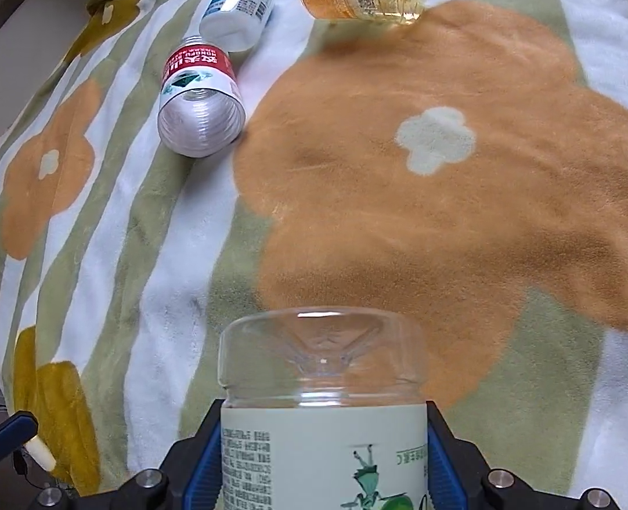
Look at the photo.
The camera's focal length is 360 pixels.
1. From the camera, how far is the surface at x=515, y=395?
about 12.3 centimeters
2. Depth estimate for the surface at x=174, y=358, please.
about 21.5 centimeters
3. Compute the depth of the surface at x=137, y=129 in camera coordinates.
about 36.4 centimeters
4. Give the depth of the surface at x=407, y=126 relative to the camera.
about 19.3 centimeters
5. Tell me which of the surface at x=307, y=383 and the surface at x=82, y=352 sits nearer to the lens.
the surface at x=307, y=383
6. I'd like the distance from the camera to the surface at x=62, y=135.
about 43.0 centimeters
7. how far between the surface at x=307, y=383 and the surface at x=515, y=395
about 10.0 centimeters
